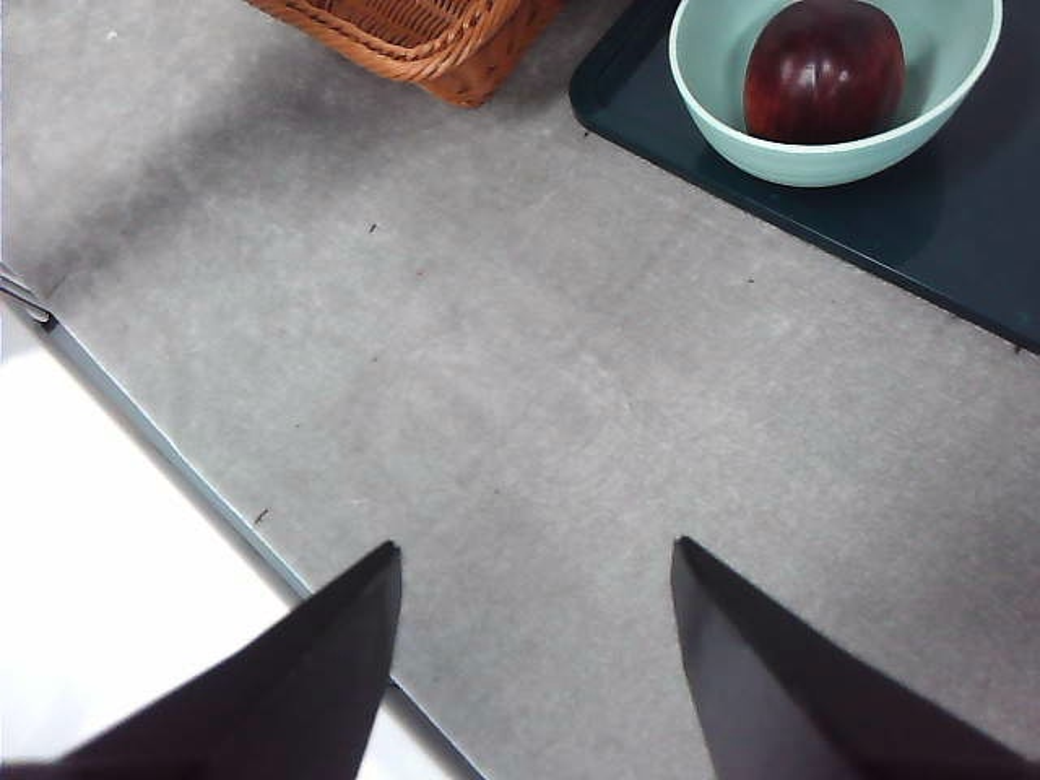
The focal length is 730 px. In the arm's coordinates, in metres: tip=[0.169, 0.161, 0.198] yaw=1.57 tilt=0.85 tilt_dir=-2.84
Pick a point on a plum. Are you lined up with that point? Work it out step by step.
Plum: pixel (824, 69)
Where the gripper would land, going straight down: (684, 655)
Error right in the image ~ 0.077 m
Error up in the image ~ 0.201 m
Image right, in the arm's axes = (cos(yaw), sin(yaw)) = (cos(1.57), sin(1.57)) = (0.001, 1.000)
Image up, in the arm's axes = (-sin(yaw), cos(yaw)) = (-1.000, 0.001)
Move = error right * image right + error up * image up = 0.077 * (0.001, 1.000) + 0.201 * (-1.000, 0.001) = (-0.201, 0.077) m
Target = tip + move = (0.169, 0.161) + (-0.201, 0.077) = (-0.032, 0.238) m
Length of the move = sqrt((-0.201)**2 + 0.077**2) = 0.215 m
Lined up (within 0.02 m)? 0.215 >= 0.02, so no
